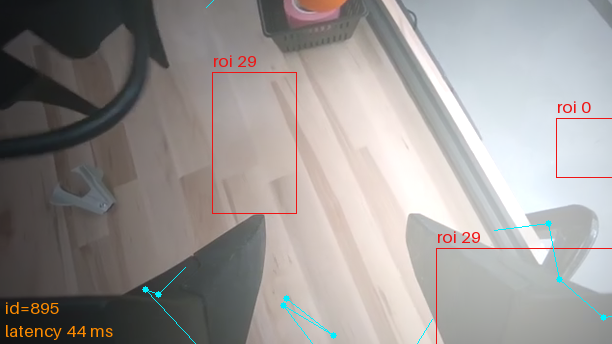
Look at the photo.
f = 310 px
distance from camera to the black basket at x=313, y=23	13.0 inches
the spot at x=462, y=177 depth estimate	12.5 inches
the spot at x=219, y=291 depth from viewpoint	2.5 inches
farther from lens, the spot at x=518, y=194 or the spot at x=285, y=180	the spot at x=518, y=194
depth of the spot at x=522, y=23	51.8 inches
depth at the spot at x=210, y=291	2.4 inches
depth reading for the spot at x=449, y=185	12.7 inches
